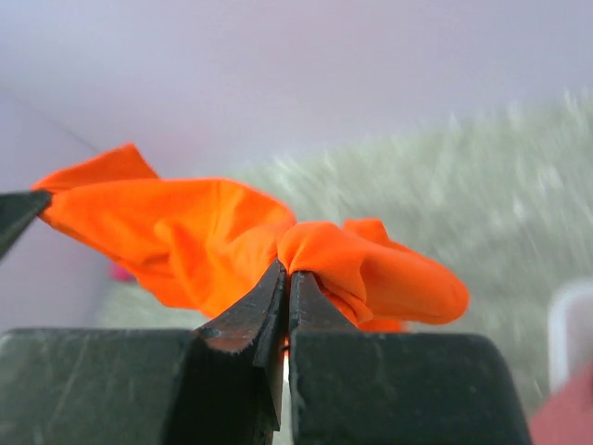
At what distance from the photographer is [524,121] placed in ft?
1.86

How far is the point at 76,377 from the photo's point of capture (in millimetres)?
31

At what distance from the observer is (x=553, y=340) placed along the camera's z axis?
332 millimetres

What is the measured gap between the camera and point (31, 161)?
0.78 metres

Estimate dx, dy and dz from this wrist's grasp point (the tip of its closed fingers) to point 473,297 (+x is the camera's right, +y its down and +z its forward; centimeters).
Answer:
(22.8, 8.2, 32.8)

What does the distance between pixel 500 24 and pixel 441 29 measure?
0.07 metres

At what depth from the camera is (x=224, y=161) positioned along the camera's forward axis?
2.808 feet

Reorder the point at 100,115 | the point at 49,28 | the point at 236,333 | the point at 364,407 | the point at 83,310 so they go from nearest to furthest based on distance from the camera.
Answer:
the point at 364,407 < the point at 236,333 < the point at 49,28 < the point at 100,115 < the point at 83,310

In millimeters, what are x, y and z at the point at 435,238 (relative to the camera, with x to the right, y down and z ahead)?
(196, 27, 543)

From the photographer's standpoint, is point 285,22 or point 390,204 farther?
point 390,204

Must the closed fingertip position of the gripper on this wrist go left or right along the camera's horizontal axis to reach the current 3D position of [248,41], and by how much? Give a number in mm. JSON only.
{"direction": "left", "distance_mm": 80}

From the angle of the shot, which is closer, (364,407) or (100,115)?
(364,407)

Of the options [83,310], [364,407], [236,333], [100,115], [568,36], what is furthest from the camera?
[83,310]

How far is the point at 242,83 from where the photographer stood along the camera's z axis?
64.2 centimetres

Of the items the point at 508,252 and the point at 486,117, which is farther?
the point at 486,117

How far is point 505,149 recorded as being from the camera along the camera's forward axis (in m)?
0.56

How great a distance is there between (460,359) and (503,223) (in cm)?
54.3

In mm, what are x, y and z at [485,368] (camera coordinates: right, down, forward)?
(16, 13, 32)

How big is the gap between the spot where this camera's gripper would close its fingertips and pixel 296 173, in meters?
0.61

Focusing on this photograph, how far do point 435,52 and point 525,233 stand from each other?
288mm

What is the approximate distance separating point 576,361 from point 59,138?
3.329 feet

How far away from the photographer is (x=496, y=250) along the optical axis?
493mm

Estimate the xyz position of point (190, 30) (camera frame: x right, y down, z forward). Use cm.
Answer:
(-17.6, -29.6, 56.2)

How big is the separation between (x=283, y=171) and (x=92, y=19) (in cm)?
41.4

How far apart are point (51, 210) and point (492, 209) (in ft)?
1.77

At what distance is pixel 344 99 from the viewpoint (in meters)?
0.64

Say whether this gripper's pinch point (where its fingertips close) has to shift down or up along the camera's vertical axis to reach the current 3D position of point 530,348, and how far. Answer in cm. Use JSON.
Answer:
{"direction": "down", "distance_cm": 13.1}
